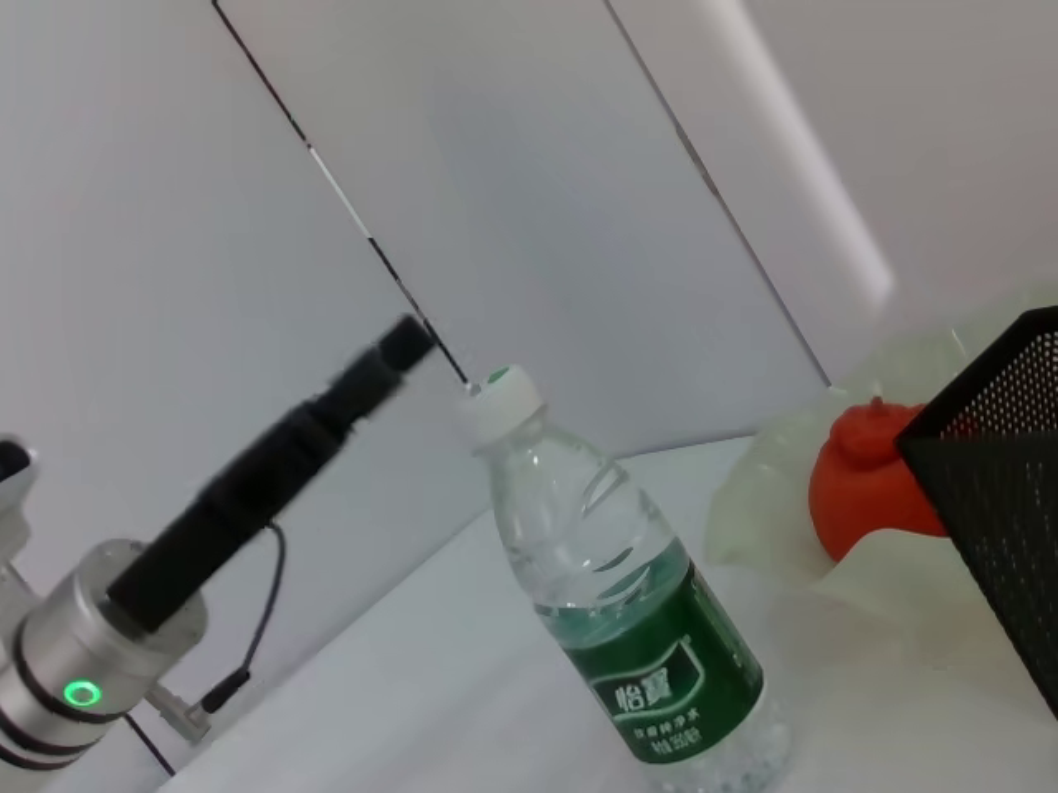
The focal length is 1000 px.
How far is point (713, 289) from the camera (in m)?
0.657
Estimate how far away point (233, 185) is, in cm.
88.1
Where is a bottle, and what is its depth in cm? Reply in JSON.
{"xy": [619, 593], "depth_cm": 34.7}
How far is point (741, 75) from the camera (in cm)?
54.9
